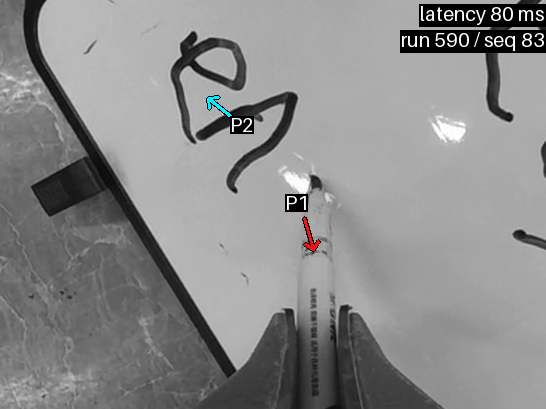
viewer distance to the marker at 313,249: 6 inches
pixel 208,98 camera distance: 8 inches
